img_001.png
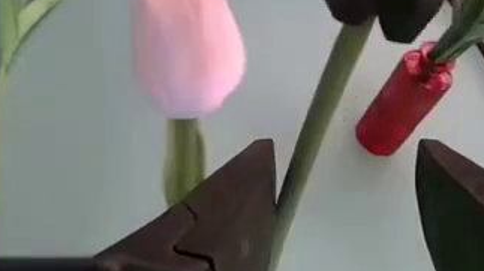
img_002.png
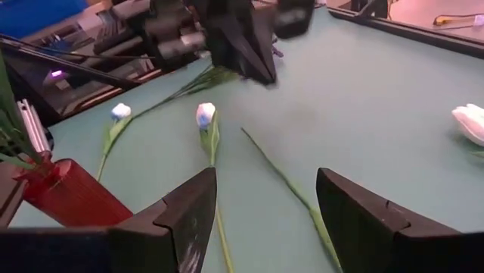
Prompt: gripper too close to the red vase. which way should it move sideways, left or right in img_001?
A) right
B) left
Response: B)

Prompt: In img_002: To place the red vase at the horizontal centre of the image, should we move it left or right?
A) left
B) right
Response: B)

